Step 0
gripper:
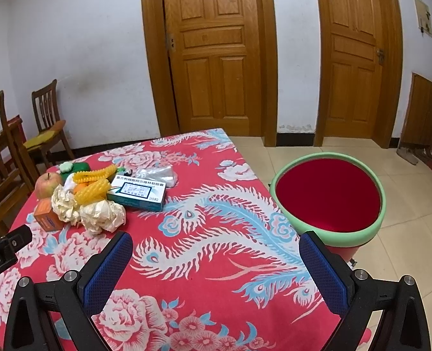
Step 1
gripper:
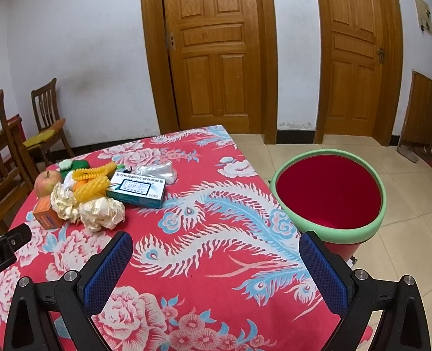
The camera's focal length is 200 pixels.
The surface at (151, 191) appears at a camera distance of 11 inches.
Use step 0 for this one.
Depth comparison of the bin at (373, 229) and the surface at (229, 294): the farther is the bin at (373, 229).
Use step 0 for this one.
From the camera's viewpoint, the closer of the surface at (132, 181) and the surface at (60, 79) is the surface at (132, 181).
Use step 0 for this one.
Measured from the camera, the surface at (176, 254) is 9 inches away.
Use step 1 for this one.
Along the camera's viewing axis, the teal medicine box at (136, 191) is 11 inches out.
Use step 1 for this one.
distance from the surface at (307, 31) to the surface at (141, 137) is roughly 65 inches
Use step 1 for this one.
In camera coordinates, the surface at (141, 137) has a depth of 66 inches.
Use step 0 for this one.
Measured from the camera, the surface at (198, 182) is 14 inches away.
